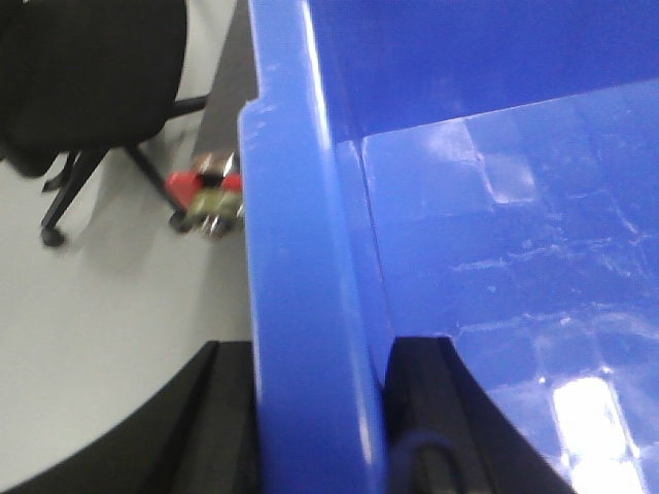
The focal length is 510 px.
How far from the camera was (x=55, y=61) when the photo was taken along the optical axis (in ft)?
3.506

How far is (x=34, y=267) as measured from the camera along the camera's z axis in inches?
55.92

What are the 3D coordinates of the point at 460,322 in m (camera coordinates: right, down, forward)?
(0.074, 0.051, 0.262)

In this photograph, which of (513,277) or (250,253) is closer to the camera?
(250,253)

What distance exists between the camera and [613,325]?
25.1 centimetres

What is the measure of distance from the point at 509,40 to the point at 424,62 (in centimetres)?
4.1

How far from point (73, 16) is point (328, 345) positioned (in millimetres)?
1273

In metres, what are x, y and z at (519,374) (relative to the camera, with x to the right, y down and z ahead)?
(0.099, 0.073, 0.248)

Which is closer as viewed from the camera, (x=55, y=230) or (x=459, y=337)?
(x=459, y=337)

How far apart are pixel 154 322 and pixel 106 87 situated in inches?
22.75

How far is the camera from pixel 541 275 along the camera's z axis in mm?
262

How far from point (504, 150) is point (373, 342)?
0.155 m

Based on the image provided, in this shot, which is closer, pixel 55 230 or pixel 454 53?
pixel 454 53

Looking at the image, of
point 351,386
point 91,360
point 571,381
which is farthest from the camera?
point 91,360

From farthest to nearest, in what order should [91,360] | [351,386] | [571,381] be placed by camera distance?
1. [91,360]
2. [571,381]
3. [351,386]

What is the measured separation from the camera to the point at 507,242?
10.71 inches

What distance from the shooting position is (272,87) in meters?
0.111

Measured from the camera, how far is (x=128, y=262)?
4.535 feet

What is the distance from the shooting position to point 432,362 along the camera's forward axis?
0.298 feet

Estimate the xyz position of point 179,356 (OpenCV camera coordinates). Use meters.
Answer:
(-0.328, 0.321, 1.233)

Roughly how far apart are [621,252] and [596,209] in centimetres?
2.6

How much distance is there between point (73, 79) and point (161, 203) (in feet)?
1.589

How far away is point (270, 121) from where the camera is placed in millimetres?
105
